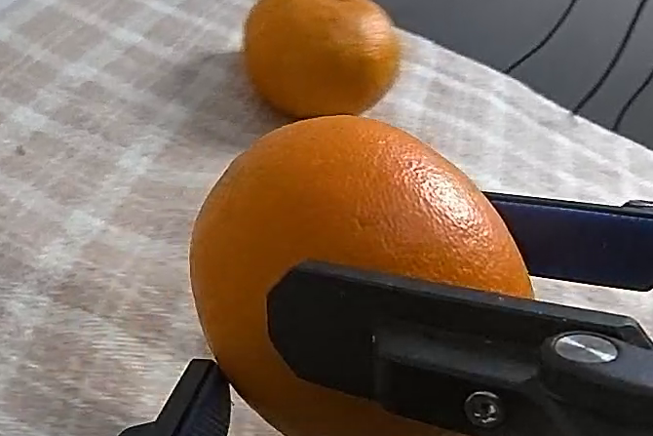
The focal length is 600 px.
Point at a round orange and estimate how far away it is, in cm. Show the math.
Position in the image: (323, 51)
Endpoints: (243, 49), (400, 49)
Apparent size = 400 - 243 = 157 px
Physical size ≈ 7.0 cm
Distance = focal length * physical size / apparent size = 600 * 7.0 / 157 = 26.8 cm
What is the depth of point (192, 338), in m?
0.174
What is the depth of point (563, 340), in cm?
6.4
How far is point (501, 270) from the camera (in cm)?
10.6
